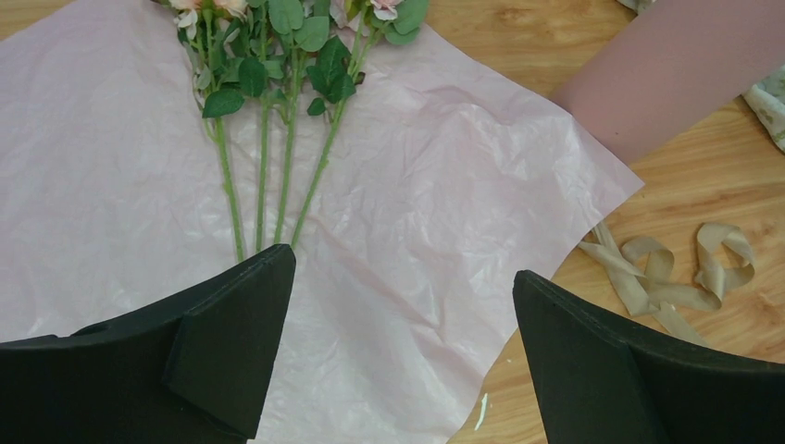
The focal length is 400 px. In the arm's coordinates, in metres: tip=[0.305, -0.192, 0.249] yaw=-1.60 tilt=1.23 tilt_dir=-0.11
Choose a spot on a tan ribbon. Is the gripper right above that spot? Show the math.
Tan ribbon: at (650, 295)
Spot straight below the gripper: (347, 329)
Offset right in the picture ≈ 0.326 m
Offset up in the picture ≈ 0.046 m
Picture right, in the arm's axes = (cos(yaw), sin(yaw)) = (cos(-1.60), sin(-1.60)) = (-0.029, -1.000)
Picture up, in the arm's axes = (-sin(yaw), cos(yaw)) = (1.000, -0.029)
Move = offset right * picture right + offset up * picture up = 0.326 * (-0.029, -1.000) + 0.046 * (1.000, -0.029) = (0.037, -0.327) m
Target = tip + move = (0.305, -0.192) + (0.037, -0.327) = (0.342, -0.519) m
Distance to move = sqrt(0.037^2 + (-0.327)^2) = 0.329 m
Lined up (within 0.02 m)? 0.329 >= 0.02, so no
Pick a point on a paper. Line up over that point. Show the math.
Paper: at (469, 187)
Spot straight below the gripper: (347, 329)
Offset right in the picture ≈ 0.119 m
Offset up in the picture ≈ 0.149 m
Picture right, in the arm's axes = (cos(yaw), sin(yaw)) = (cos(-1.60), sin(-1.60)) = (-0.029, -1.000)
Picture up, in the arm's axes = (-sin(yaw), cos(yaw)) = (1.000, -0.029)
Move = offset right * picture right + offset up * picture up = 0.119 * (-0.029, -1.000) + 0.149 * (1.000, -0.029) = (0.146, -0.123) m
Target = tip + move = (0.305, -0.192) + (0.146, -0.123) = (0.451, -0.315) m
Distance to move = sqrt(0.146^2 + (-0.123)^2) = 0.191 m
Lined up already (within 0.02 m)? 0.191 >= 0.02, so no
